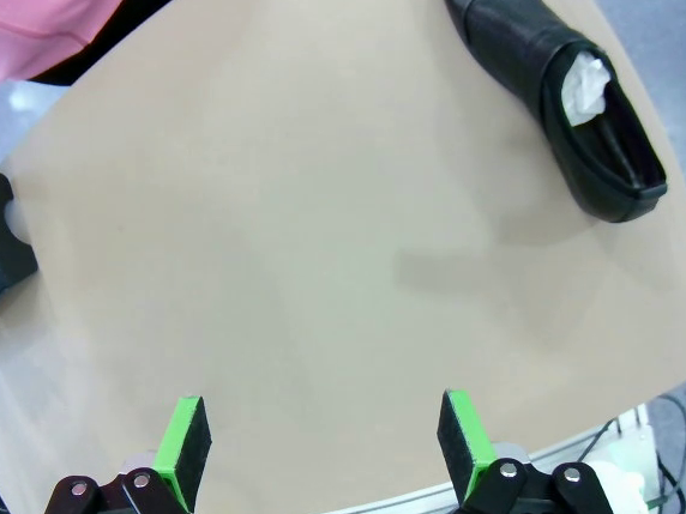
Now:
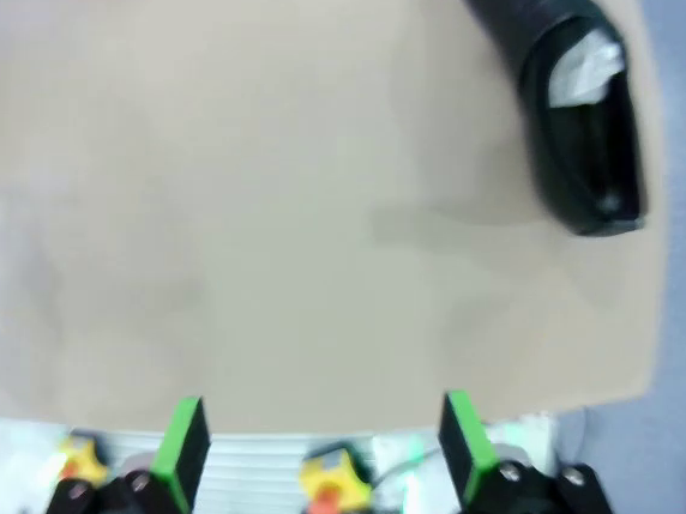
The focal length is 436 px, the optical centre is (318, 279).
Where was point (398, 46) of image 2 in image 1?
[438, 115]
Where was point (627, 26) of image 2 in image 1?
[607, 45]
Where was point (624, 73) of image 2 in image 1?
[614, 80]
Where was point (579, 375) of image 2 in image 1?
[662, 358]
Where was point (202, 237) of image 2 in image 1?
[304, 315]
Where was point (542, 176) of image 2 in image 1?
[580, 182]
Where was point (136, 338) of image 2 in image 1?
[249, 425]
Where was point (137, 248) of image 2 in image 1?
[243, 337]
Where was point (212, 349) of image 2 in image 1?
[327, 420]
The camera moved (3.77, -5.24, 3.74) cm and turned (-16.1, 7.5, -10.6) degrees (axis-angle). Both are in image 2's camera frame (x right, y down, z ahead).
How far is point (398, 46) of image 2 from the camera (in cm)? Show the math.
In image 1: (438, 115)
Lens distortion: too large to triangulate
Estimated depth ≈ 27.7 cm
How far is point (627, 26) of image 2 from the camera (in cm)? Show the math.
In image 1: (607, 45)
Lens distortion: too large to triangulate
Estimated depth ≈ 22.7 cm
